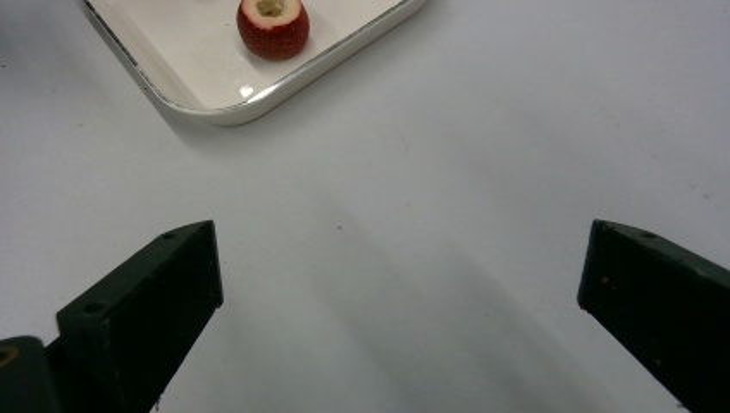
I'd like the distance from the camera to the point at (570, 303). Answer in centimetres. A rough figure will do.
Looks like 13 centimetres.

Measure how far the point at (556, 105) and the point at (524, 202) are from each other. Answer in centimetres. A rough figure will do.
I get 5 centimetres.

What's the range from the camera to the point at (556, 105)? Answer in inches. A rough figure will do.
About 6 inches from the camera.

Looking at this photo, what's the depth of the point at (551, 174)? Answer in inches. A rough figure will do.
6 inches, roughly.

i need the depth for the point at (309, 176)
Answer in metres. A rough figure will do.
0.15 metres.

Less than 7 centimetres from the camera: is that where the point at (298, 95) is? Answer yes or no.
No.

